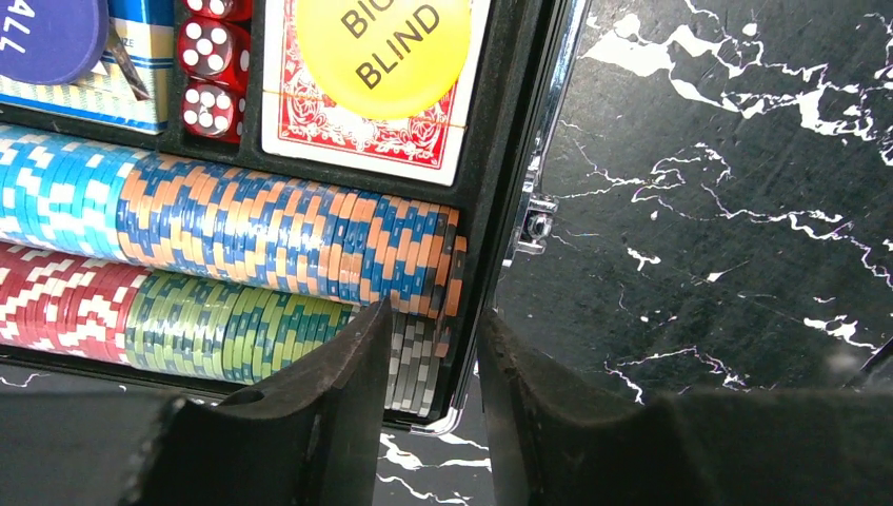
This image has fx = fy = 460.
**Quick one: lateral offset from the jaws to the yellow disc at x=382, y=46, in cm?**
left: 1.3 cm

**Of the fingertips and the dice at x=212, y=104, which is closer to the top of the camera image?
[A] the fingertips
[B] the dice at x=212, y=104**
B

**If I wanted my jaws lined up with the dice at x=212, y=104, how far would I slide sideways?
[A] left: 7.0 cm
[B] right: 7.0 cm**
A

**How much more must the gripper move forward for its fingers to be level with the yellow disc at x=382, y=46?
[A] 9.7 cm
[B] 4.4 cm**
B

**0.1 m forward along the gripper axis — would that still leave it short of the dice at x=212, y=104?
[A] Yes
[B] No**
B

